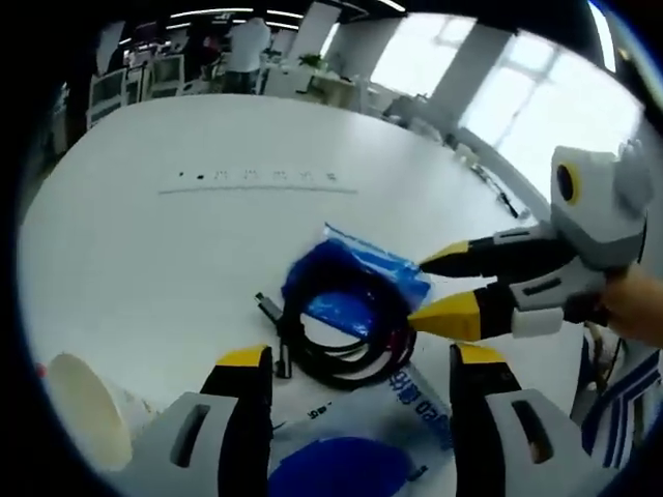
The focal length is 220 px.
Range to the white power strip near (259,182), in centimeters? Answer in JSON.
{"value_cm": 26.1}
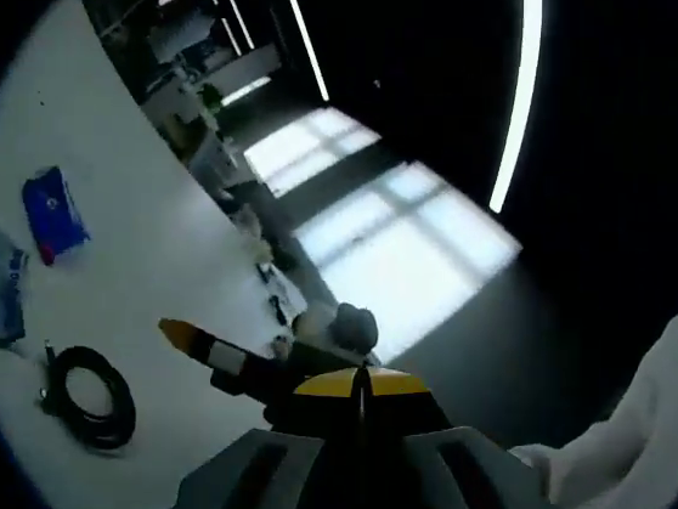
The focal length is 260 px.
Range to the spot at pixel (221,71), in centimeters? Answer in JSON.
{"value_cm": 370.4}
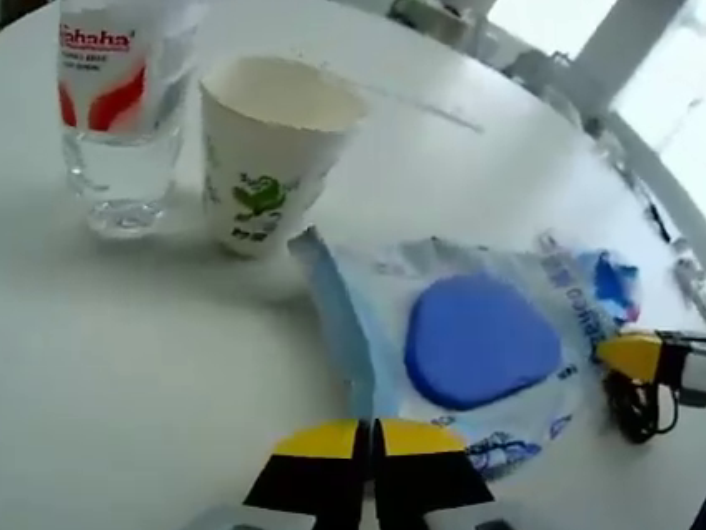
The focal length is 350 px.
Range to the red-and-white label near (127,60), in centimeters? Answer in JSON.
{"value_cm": 8.5}
